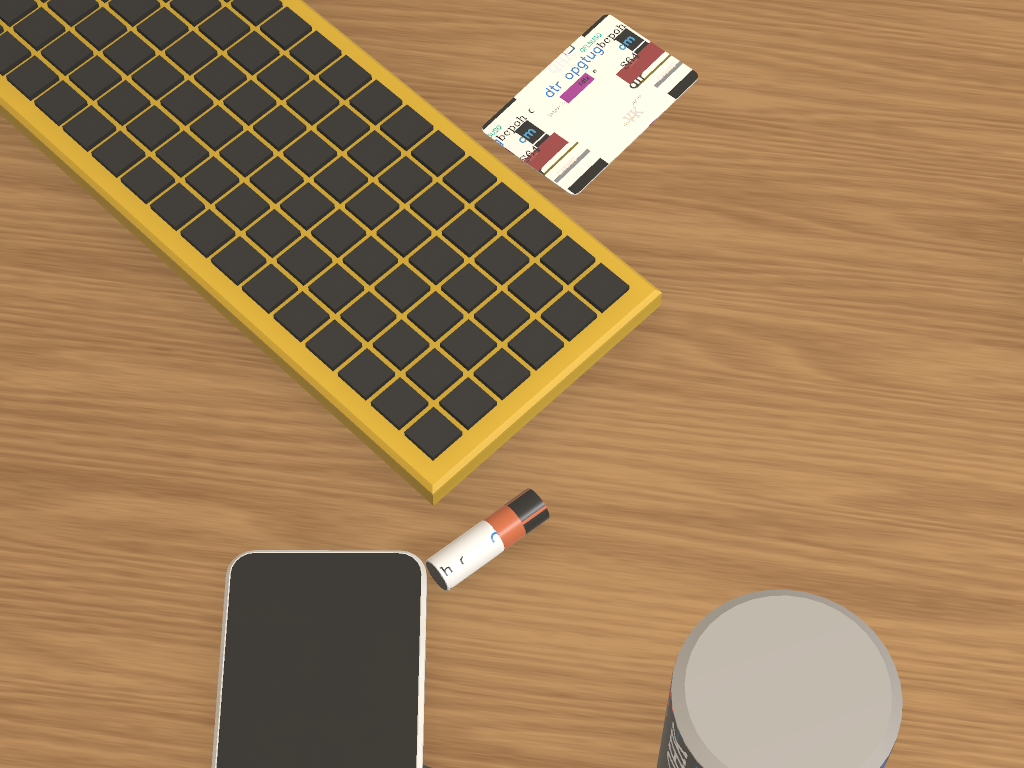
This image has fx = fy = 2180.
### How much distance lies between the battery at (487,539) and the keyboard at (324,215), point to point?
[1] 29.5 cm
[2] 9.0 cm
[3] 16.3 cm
3

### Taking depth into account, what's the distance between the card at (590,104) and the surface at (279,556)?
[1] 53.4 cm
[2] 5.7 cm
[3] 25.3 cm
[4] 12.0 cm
3

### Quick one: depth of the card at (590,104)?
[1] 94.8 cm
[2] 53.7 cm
1

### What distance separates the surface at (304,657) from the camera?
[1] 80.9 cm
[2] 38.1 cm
1

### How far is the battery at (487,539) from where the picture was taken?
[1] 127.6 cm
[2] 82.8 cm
2

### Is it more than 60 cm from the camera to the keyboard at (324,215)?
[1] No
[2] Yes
2

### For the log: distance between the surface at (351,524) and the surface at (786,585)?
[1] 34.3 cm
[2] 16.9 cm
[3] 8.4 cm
2

